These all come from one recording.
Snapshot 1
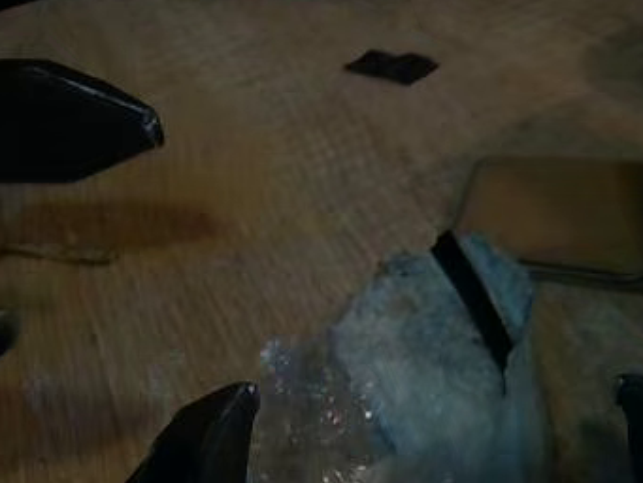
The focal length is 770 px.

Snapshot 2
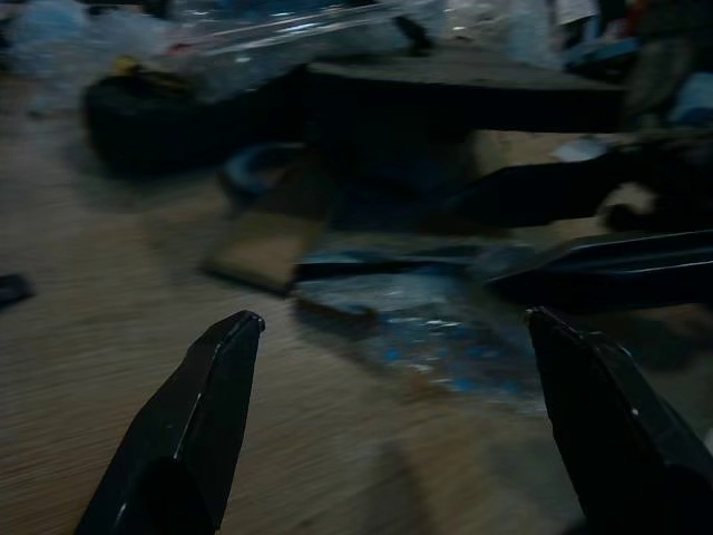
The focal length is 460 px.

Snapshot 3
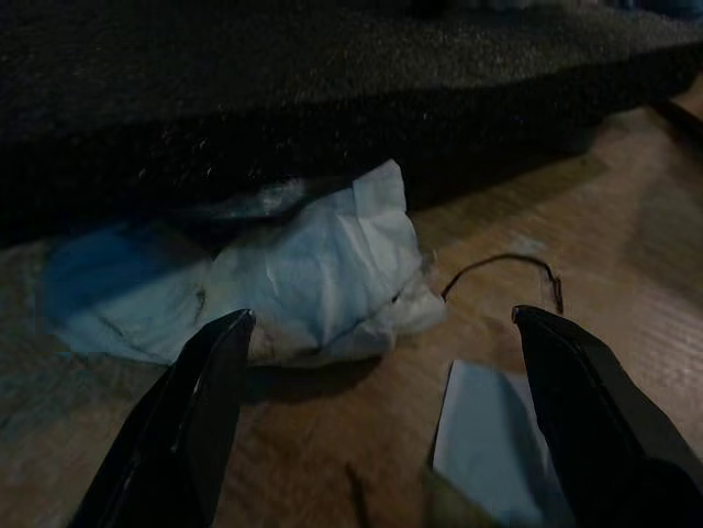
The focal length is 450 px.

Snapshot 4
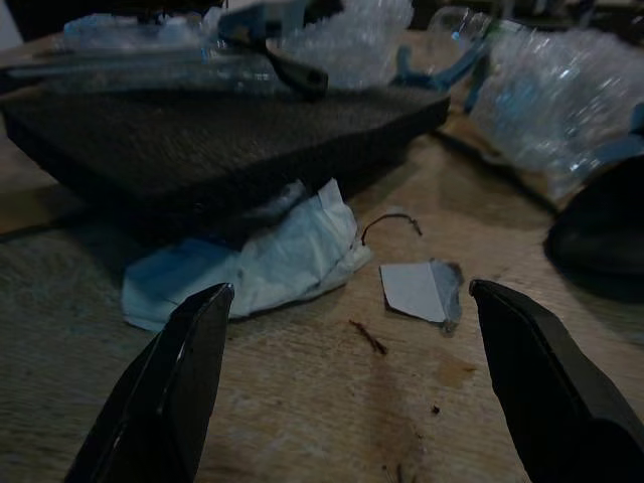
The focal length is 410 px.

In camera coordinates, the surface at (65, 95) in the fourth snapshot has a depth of 20.7 cm.
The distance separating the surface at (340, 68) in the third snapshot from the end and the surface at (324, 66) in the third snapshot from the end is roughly 1.1 cm.
